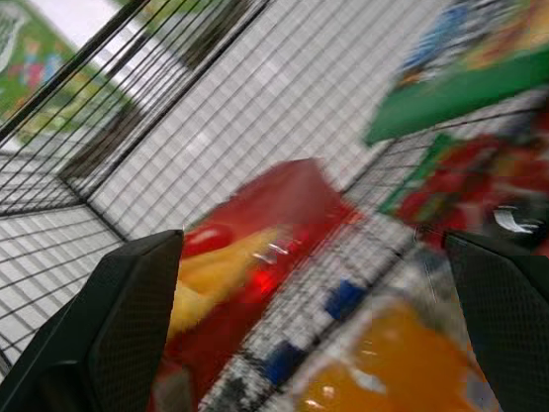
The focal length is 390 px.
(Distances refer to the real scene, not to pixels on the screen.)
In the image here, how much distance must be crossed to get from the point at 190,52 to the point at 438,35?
0.578 ft

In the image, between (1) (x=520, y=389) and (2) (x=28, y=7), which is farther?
(2) (x=28, y=7)

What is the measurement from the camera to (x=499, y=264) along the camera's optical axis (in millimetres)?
80

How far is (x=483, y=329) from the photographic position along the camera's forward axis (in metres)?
0.087

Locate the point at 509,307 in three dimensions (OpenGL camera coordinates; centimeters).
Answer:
(4.7, -2.0, -7.6)

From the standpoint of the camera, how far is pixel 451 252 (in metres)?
0.102

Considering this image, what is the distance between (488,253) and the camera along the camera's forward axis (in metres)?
0.084

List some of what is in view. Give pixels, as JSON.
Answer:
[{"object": "red bag", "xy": [258, 219]}]

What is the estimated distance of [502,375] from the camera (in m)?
0.080

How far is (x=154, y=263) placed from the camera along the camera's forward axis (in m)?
0.084

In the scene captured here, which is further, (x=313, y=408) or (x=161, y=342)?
(x=313, y=408)

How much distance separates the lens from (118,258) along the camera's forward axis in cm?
7.8

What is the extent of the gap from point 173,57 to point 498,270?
26.4cm

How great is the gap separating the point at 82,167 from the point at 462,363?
12.45 inches

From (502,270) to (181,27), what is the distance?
0.266 metres

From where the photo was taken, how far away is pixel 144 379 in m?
0.079

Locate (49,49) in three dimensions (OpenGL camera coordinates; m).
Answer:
(-0.152, 0.106, -0.264)

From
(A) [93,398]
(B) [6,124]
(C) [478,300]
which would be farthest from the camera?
(B) [6,124]
